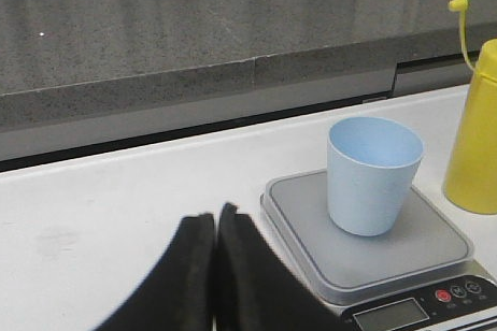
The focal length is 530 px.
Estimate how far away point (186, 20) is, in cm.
72.6
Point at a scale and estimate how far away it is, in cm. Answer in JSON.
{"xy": [409, 288], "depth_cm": 42.5}
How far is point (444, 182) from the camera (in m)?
0.553
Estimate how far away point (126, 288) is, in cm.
45.3
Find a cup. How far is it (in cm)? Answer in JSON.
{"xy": [372, 152], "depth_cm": 46.4}
